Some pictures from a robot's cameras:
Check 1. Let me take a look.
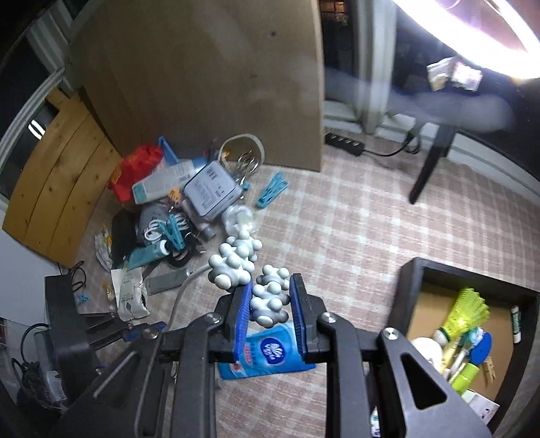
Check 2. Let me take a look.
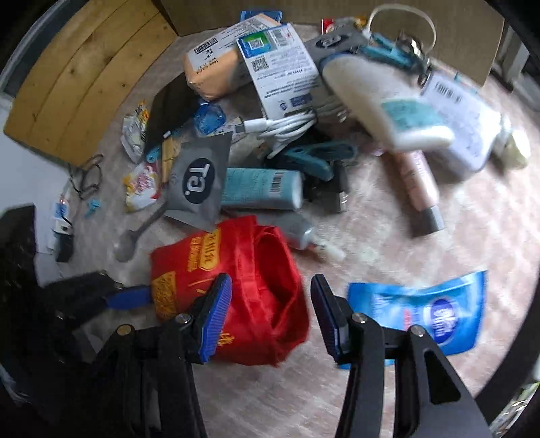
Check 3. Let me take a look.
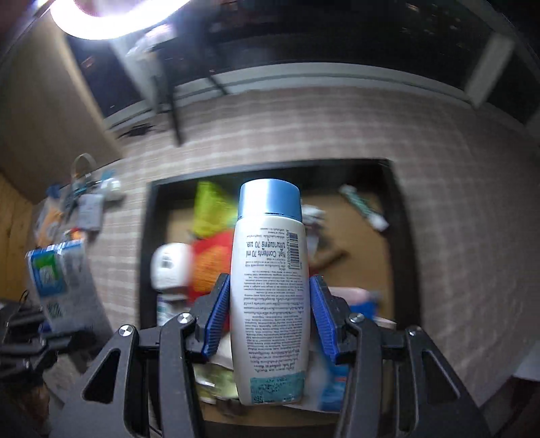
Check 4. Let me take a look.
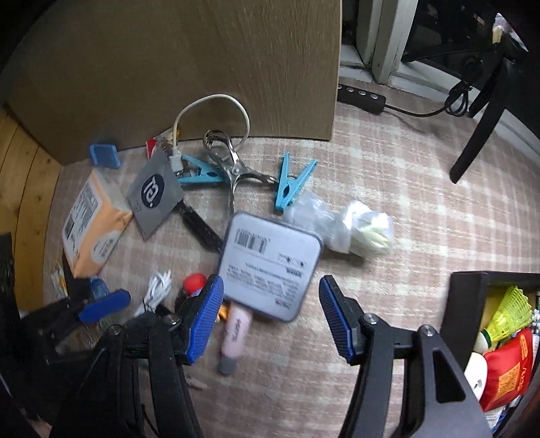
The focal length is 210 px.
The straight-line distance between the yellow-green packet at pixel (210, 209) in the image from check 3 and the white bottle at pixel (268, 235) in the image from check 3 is sixteen centimetres.
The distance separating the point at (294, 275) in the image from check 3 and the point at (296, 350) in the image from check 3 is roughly four centimetres.
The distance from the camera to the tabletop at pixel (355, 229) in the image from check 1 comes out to twenty-eight centimetres.
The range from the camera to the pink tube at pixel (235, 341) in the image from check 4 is sixteen centimetres.
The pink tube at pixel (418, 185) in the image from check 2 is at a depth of thirteen centimetres.
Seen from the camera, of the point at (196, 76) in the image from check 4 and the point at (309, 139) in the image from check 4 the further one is the point at (309, 139) in the image from check 4.
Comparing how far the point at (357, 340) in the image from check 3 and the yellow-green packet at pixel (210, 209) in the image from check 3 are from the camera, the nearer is the point at (357, 340) in the image from check 3.
